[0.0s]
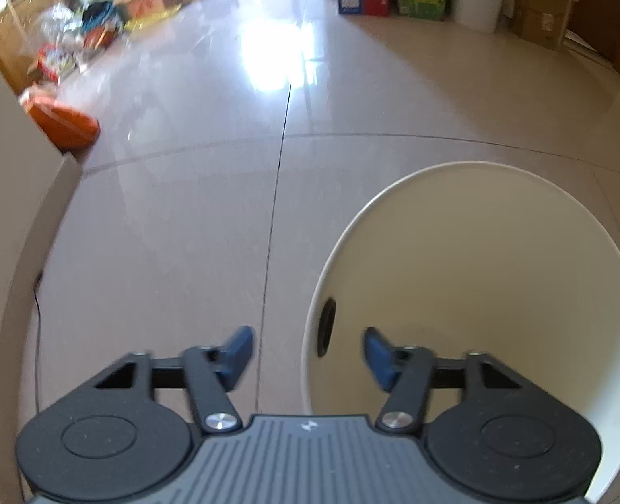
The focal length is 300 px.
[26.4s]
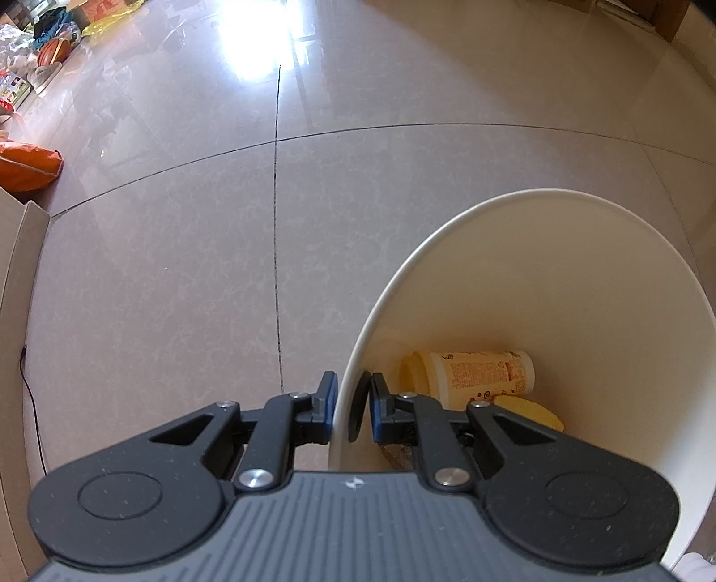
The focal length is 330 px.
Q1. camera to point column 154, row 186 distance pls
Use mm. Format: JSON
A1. {"result_mm": 476}

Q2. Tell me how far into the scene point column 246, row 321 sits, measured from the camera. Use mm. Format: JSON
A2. {"result_mm": 397}

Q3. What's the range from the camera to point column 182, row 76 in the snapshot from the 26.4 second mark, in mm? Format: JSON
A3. {"result_mm": 582}

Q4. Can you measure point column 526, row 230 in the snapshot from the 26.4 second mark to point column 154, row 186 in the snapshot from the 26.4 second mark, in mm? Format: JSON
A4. {"result_mm": 567}

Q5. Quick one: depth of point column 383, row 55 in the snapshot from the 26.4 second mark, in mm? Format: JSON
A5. {"result_mm": 556}

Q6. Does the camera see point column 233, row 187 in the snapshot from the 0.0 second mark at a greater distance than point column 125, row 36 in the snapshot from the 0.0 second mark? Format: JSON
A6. {"result": false}

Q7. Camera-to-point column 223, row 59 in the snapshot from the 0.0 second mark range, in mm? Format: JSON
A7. {"result_mm": 791}

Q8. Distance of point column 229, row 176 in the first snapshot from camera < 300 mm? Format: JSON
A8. {"result": false}

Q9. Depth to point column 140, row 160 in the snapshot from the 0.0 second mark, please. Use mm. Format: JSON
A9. {"result_mm": 599}

